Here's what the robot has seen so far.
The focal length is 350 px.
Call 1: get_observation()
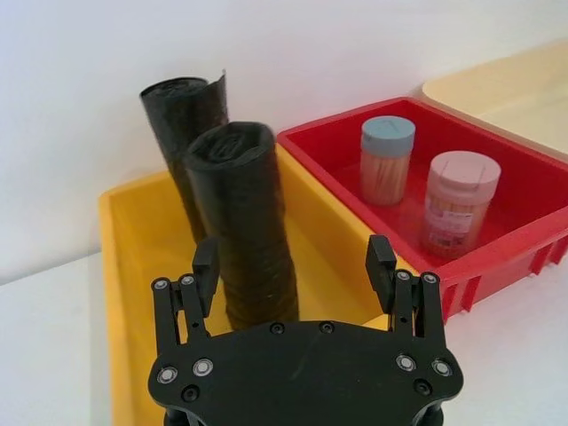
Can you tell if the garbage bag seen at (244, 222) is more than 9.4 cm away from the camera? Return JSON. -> {"value": true}
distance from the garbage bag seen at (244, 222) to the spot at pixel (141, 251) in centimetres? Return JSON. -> {"value_cm": 22.1}
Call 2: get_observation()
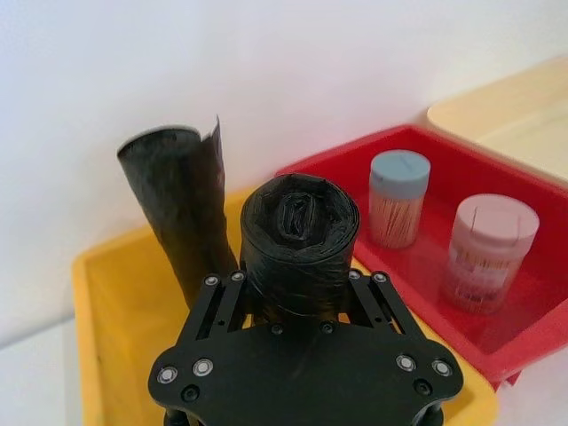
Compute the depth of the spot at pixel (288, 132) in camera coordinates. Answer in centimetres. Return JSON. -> {"value_cm": 34.2}
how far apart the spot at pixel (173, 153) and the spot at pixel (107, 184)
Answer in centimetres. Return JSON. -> {"value_cm": 12.7}
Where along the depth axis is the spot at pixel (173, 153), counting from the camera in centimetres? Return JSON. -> {"value_cm": 19.0}
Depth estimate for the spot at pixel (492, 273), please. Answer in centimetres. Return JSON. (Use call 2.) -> {"value_cm": 24.2}
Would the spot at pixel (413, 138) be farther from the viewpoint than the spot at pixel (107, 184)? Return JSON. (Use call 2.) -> {"value": true}
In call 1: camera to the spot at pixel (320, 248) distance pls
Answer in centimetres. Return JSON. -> {"value_cm": 31.9}
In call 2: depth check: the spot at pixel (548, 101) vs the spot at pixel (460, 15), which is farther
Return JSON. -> {"value": "spot at pixel (548, 101)"}
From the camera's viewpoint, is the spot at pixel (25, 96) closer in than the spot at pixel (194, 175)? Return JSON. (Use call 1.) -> {"value": false}
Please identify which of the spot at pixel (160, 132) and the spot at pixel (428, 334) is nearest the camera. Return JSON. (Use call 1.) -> {"value": "spot at pixel (428, 334)"}
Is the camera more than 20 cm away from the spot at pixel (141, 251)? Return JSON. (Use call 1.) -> {"value": true}
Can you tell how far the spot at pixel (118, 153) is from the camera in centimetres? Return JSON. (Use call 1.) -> {"value_cm": 33.6}
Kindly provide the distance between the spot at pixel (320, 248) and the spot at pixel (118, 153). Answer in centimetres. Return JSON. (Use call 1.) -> {"value_cm": 21.4}
